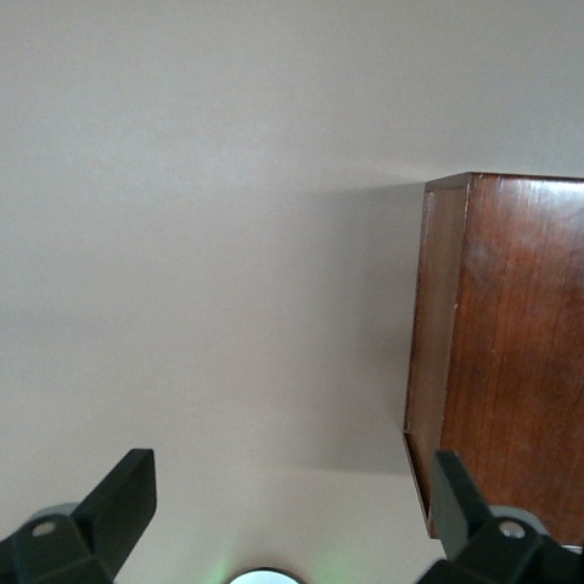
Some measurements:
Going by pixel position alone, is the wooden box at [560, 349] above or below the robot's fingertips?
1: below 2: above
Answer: 2
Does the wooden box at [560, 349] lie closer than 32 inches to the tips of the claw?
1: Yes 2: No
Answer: 1
